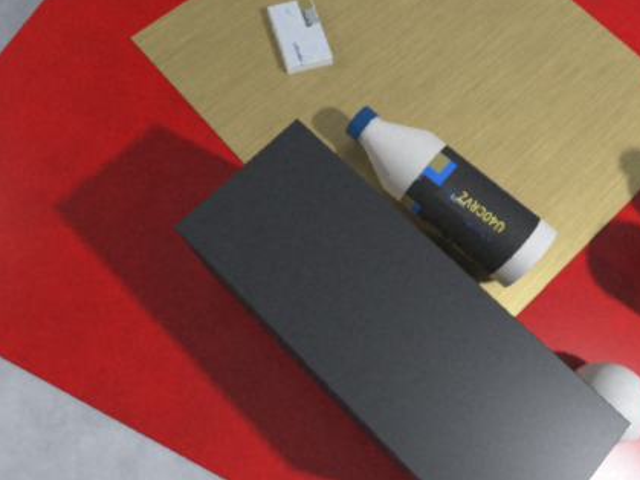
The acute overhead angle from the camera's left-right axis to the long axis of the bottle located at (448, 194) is 42 degrees.
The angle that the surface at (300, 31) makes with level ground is 0 degrees.
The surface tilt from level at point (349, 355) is 0 degrees.
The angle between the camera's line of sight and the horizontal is 75 degrees.
